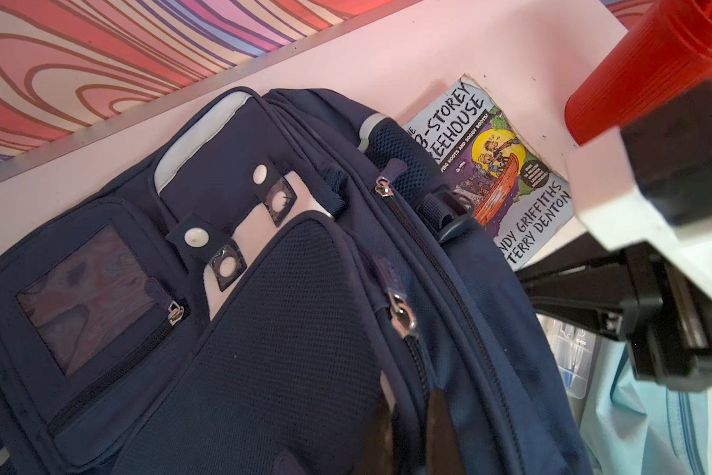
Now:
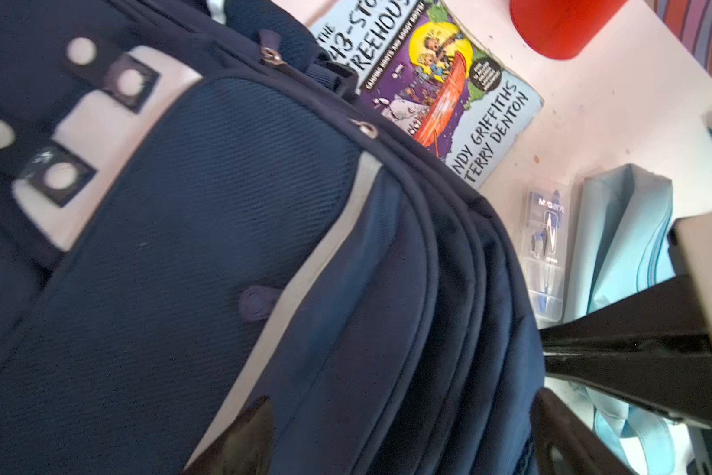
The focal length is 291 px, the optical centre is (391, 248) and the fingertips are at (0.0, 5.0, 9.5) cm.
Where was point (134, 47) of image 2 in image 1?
[289, 172]
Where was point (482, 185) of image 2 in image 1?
[522, 267]
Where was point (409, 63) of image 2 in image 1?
[470, 161]
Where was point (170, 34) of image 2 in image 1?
[310, 167]
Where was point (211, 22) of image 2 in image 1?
[352, 149]
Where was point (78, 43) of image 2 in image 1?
[259, 169]
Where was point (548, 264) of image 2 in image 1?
[577, 345]
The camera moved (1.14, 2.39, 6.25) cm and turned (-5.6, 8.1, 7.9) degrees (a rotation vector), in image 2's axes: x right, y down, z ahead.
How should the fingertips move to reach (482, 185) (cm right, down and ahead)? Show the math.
Same point in image 1: (522, 267)
Lens distortion: small, but non-square pixels can throw off triangulation
Estimated depth ≈ 28.3 cm
Right of the camera ≈ 8.8 cm
Down from the camera ≈ -5.8 cm
From the fingertips = (right, down, depth) − fingertips = (8.8, -5.8, 28.3) − (0.0, 5.0, 9.5) = (8.8, -10.8, 18.8) cm
Between the fingers? no
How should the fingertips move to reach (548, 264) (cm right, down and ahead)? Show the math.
Same point in image 1: (577, 345)
Lens distortion: small, but non-square pixels can throw off triangulation
Estimated depth ≈ 26.5 cm
Right of the camera ≈ 14.3 cm
Down from the camera ≈ 1.3 cm
From the fingertips = (right, down, depth) − fingertips = (14.3, 1.3, 26.5) − (0.0, 5.0, 9.5) = (14.3, -3.7, 17.0) cm
Between the fingers? no
